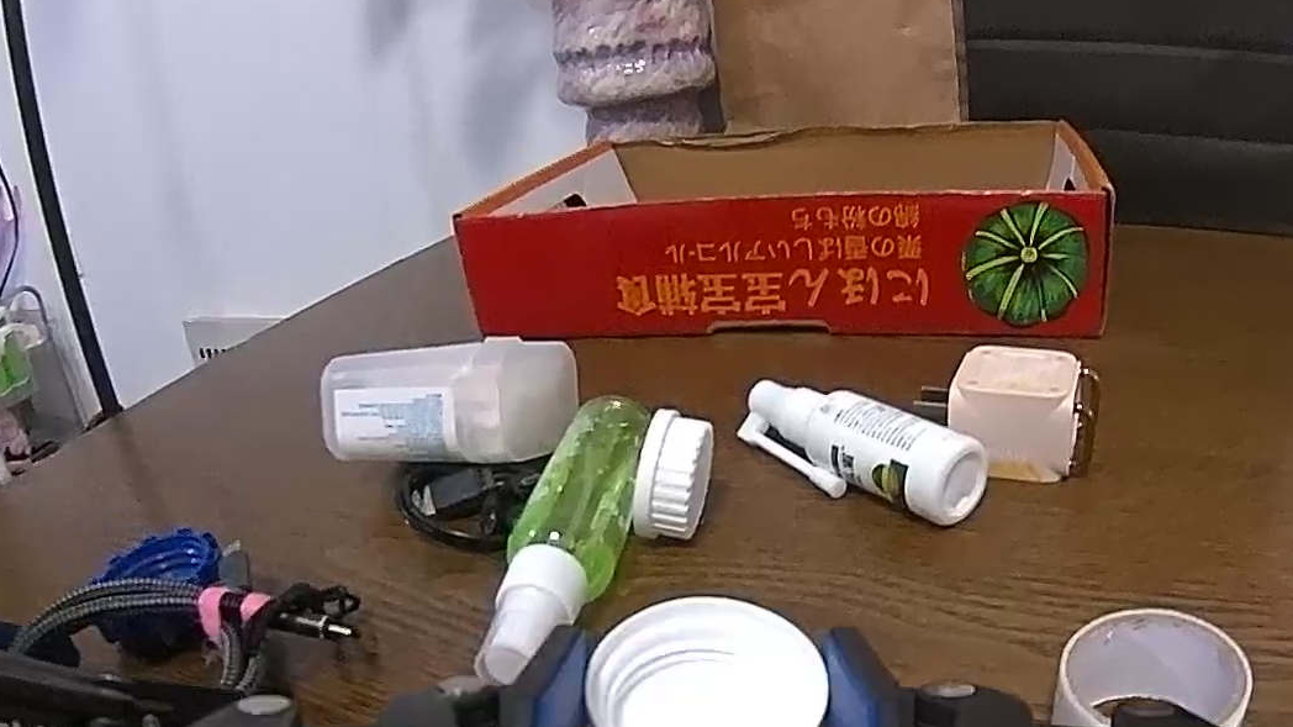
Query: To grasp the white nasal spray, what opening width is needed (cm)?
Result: I'd say 3 centimeters.
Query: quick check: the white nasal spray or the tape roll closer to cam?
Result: Should be the tape roll.
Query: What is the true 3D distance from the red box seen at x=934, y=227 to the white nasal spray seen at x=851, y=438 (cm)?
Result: I get 15 centimeters.
